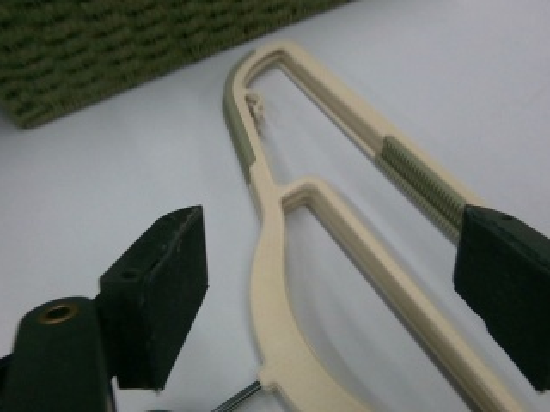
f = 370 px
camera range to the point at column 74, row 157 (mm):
257
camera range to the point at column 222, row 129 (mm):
257
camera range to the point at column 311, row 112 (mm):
257
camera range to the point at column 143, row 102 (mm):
284
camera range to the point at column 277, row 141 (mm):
244
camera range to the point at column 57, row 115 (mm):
279
